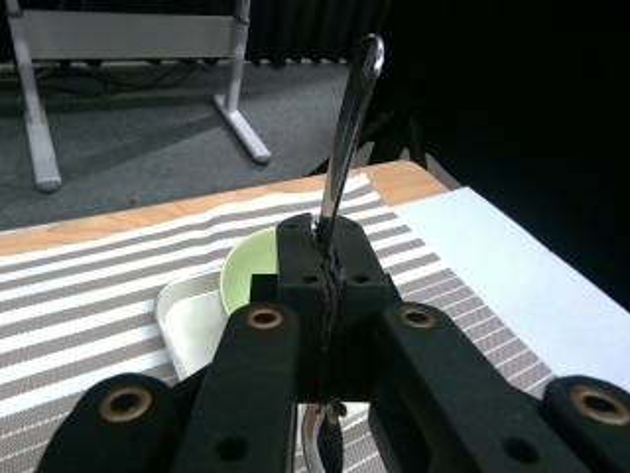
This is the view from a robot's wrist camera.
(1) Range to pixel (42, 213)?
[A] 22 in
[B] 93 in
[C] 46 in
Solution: C
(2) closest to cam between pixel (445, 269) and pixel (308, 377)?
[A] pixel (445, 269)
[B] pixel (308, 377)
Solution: B
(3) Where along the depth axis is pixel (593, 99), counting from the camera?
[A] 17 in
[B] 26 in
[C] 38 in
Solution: C
